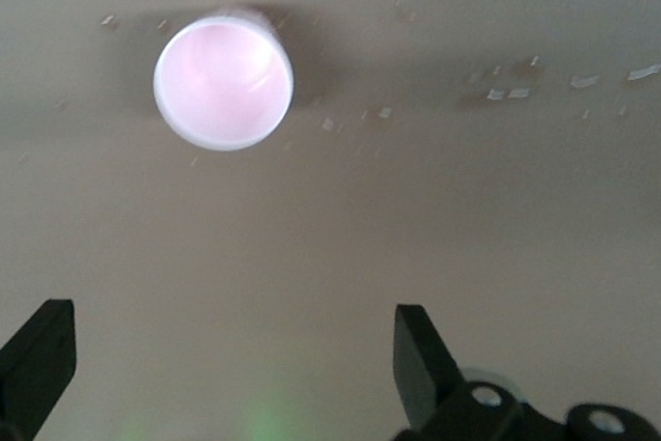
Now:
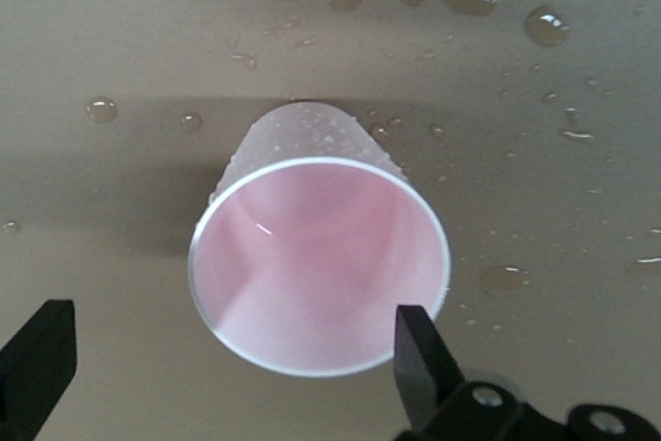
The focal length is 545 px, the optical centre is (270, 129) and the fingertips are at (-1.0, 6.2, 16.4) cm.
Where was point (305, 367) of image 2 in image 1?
[224, 139]
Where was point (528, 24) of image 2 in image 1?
out of view
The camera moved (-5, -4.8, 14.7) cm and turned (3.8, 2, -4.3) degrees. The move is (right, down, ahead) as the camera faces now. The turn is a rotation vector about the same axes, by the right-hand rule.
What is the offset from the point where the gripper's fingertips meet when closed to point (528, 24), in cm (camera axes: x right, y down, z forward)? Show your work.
In image 1: out of view, so can't triangulate
Estimated depth ≈ 21.9 cm
Right of the camera = (x − centre x) × depth / focal length = (528 − 270) × 21.9 / 545 = 10.4 cm
Down from the camera = (y − centre y) × depth / focal length = (24 − 129) × 21.9 / 545 = -4.2 cm
From the fingertips = (right, down, depth) − fingertips = (10.4, -4.2, 21.9) − (-1.0, 6.2, 16.4) = (11.4, -10.4, 5.5) cm
Is that point where the fingertips would close? no
